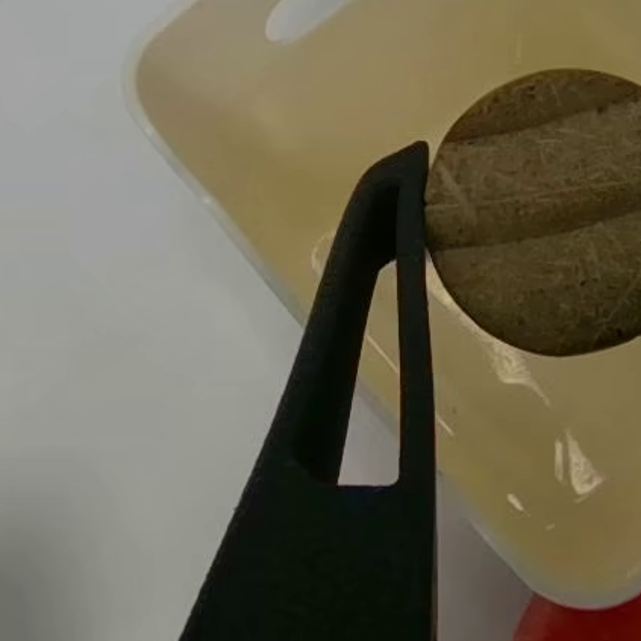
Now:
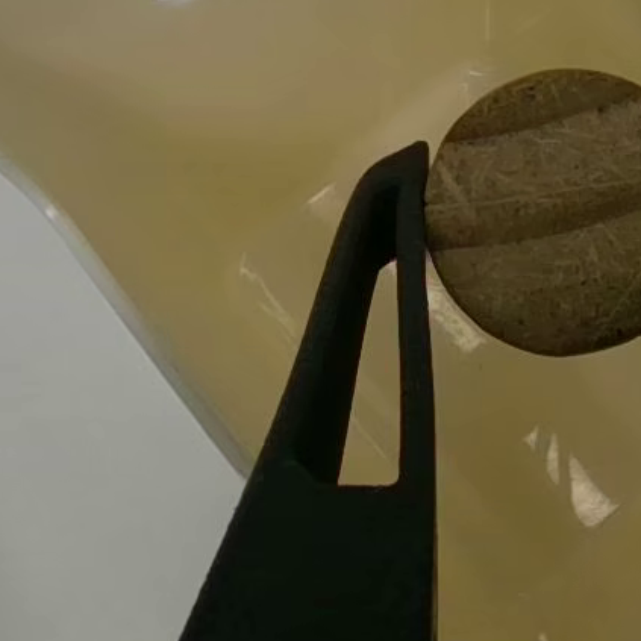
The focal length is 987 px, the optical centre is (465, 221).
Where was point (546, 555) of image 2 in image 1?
[547, 522]
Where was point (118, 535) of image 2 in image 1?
[185, 509]
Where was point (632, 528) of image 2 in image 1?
[620, 498]
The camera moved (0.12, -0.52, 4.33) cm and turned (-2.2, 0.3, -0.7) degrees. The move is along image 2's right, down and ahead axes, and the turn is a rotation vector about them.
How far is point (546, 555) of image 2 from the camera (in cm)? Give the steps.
Match in image 1: (547, 522)
Lens distortion: small
With the camera's turn undone = (547, 522) rotated by (2.2, -0.3, 0.7) degrees = (538, 482)
Disparity in y = 482 - 555 = -73 px
Pixels from centre = 482 - 221 = 261 px
Depth = (focal length × move down - pixels from centre × move ahead) / disparity = (987 × (-0.52) - 261 × 4.33) / (-73) = (-513.24 - 1130.13) / (-73) = -1643.37 / (-73) = 22.5 cm
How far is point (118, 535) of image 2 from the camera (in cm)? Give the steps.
Match in image 1: (185, 509)
Lens distortion: small
With the camera's turn undone = (185, 509) rotated by (2.2, -0.3, 0.7) degrees = (179, 465)
Disparity in y = 465 - 535 = -70 px
Pixels from centre = 465 - 221 = 244 px
Depth = (focal length × move down - pixels from centre × move ahead) / disparity = (987 × (-0.52) - 244 × 4.33) / (-70) = (-513.24 - 1056.52) / (-70) = -1569.76 / (-70) = 22.4 cm
